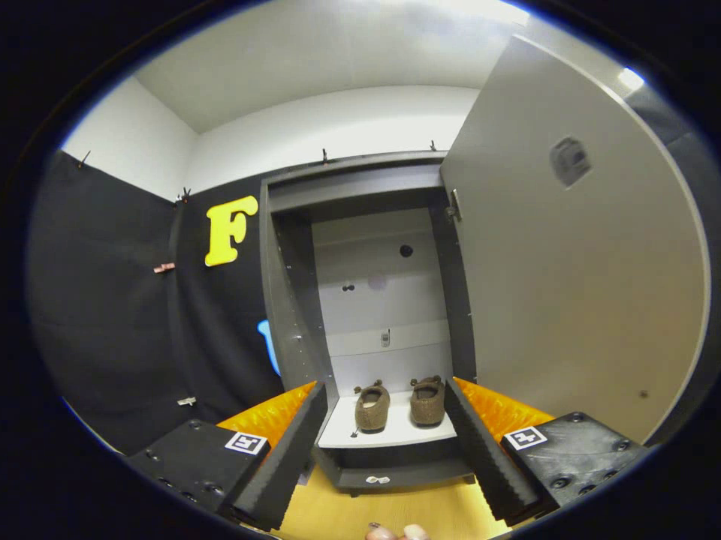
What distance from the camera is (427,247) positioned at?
0.668 metres

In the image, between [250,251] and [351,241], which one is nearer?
[351,241]

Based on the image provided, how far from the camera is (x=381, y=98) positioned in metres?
1.009

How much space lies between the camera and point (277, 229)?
0.459 metres

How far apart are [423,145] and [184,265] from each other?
48.20 inches

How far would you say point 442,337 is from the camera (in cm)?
63.7

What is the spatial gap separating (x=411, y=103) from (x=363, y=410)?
1482 mm

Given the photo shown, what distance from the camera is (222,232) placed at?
0.896 meters

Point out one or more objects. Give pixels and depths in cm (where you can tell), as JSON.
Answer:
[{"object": "white bottom shelf", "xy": [395, 435], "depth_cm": 39.2}, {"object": "pale wooden floor", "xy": [350, 514]}, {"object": "grey shoe cabinet", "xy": [290, 315], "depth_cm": 45.3}]

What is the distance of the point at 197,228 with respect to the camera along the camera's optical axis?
915mm

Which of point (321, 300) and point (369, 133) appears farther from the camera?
point (369, 133)

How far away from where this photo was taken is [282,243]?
47.2 centimetres

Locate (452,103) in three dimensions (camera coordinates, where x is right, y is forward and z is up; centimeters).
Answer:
(46.7, 98.5, 106.7)

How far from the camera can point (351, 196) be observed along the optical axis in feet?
1.371

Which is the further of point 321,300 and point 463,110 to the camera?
point 463,110

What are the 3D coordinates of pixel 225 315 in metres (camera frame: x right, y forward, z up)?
(-0.532, 0.847, -0.195)

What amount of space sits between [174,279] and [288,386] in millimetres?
909

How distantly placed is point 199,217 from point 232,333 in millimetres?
608
